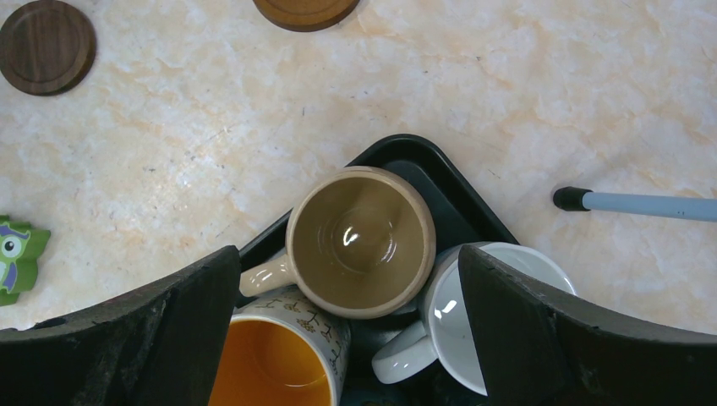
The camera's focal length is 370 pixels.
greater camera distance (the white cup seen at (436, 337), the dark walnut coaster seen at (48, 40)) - the dark walnut coaster
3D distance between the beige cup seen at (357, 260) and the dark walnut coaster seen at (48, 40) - 344 millimeters
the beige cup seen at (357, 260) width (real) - 89 millimeters
